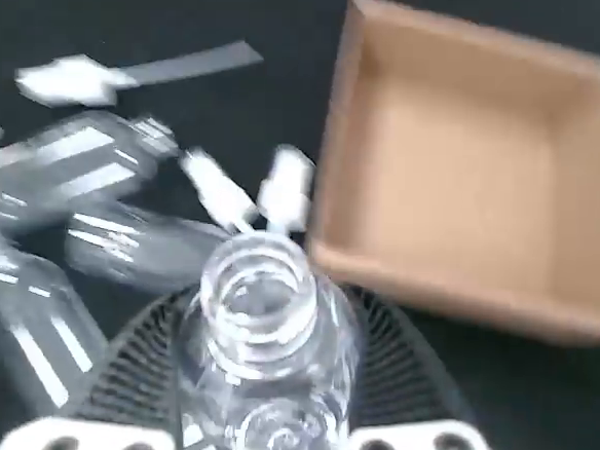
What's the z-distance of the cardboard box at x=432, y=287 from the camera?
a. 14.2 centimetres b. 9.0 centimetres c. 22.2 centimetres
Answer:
c. 22.2 centimetres
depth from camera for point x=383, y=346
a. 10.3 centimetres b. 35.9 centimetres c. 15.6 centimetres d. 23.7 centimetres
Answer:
a. 10.3 centimetres
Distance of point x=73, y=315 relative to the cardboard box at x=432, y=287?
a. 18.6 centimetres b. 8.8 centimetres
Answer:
a. 18.6 centimetres
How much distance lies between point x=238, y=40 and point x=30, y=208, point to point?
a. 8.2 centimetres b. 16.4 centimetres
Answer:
b. 16.4 centimetres
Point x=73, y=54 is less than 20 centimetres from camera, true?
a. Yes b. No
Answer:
b. No
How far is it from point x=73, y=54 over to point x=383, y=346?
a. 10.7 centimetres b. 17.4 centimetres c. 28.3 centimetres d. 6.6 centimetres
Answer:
c. 28.3 centimetres
